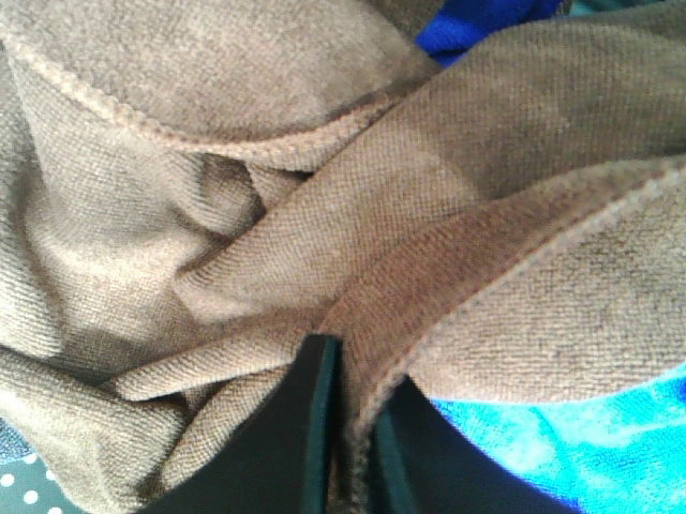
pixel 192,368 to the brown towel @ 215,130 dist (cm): 6.7
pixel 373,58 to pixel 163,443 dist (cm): 12.3
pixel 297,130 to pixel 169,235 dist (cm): 5.2
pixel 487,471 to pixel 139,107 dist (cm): 10.2
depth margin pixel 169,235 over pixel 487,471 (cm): 8.2
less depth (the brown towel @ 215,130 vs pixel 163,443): brown towel @ 215,130
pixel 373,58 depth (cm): 12.9
